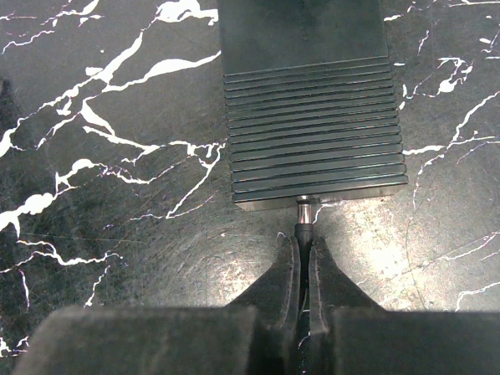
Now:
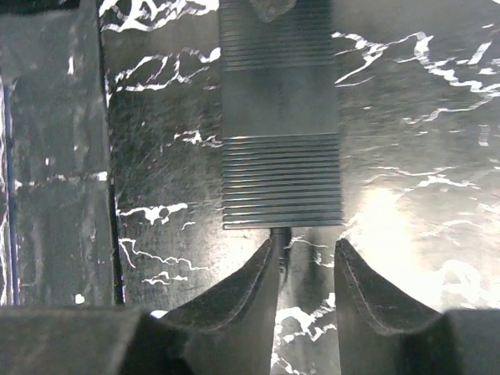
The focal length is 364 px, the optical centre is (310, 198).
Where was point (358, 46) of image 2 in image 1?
[188, 153]
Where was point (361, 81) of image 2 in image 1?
[205, 200]
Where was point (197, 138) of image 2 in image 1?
[4, 348]
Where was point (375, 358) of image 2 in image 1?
on the gripper
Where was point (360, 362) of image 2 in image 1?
on the gripper
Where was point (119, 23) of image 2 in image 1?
out of view
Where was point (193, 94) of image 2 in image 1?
out of view
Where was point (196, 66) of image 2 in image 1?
out of view
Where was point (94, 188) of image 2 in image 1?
out of view
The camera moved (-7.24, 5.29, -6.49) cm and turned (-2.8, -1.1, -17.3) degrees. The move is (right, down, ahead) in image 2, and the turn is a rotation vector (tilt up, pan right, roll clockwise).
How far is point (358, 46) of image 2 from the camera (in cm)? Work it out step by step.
Same point in image 1: (188, 153)
Lens distortion: small
Corrected for the turn = (188, 153) rotated by (2.8, 1.1, 17.3) degrees = (216, 102)
Parallax in x = 216 - 358 = -142 px
Pixels from centre = 216 - 310 = -94 px
Depth = (focal length * move right - pixels from centre * move ahead) / parallax = (364 * (-7.24) - (-94) * (-6.49)) / (-142) = (-2635.36 - 610.06) / (-142) = -3245.42 / (-142) = 22.9 cm
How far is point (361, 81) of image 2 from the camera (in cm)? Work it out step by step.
Same point in image 1: (205, 200)
Lens distortion: small
Corrected for the turn = (205, 200) rotated by (2.8, 1.1, 17.3) degrees = (219, 152)
Parallax in x = 219 - 361 = -142 px
Pixels from centre = 219 - 310 = -91 px
Depth = (focal length * move right - pixels from centre * move ahead) / parallax = (364 * (-7.24) - (-91) * (-6.49)) / (-142) = (-2635.36 - 590.59) / (-142) = -3225.95 / (-142) = 22.7 cm
